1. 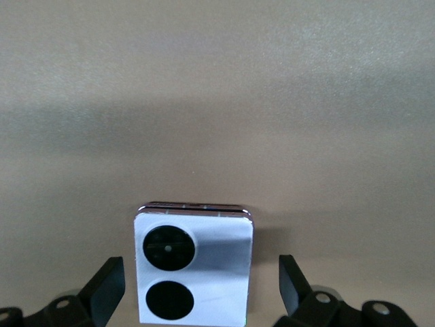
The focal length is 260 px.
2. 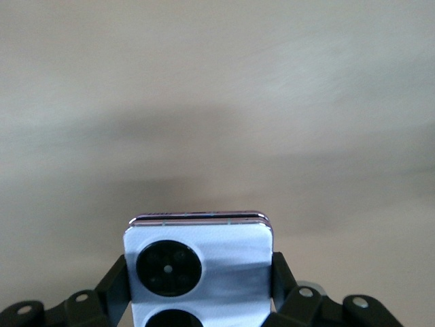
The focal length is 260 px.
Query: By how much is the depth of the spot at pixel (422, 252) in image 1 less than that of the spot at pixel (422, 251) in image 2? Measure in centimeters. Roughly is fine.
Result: 11cm
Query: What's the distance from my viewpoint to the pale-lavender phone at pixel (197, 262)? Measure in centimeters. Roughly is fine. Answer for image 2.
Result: 12cm
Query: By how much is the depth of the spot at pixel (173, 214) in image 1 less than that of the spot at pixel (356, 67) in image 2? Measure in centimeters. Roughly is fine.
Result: 9cm
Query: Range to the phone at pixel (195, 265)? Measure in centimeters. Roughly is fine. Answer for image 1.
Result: 16cm
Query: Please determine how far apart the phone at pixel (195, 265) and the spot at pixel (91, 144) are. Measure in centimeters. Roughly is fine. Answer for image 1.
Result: 10cm
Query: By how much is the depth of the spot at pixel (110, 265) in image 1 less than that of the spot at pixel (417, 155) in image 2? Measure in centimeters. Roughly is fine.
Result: 12cm
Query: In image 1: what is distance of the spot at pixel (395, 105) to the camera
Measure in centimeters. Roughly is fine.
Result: 15cm
